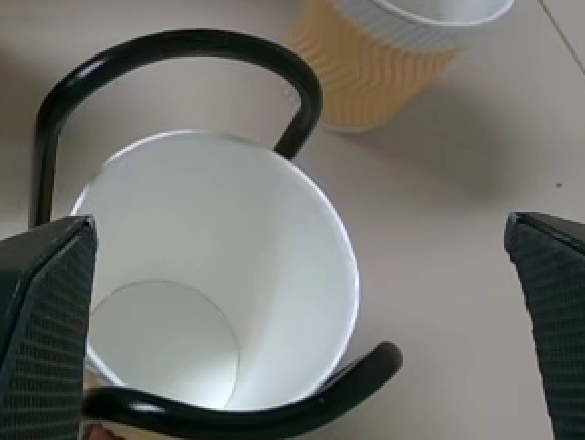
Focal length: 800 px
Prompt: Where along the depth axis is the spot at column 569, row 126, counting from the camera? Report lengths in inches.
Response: roughly 15.4 in

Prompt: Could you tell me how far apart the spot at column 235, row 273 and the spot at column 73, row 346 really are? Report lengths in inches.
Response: roughly 6.3 in

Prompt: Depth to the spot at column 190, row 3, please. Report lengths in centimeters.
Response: roughly 34.5 cm

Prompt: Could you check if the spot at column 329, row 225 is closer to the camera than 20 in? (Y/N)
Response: Y

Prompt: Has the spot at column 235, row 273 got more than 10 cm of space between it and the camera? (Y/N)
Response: Y

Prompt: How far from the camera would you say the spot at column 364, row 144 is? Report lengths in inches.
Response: roughly 13.6 in

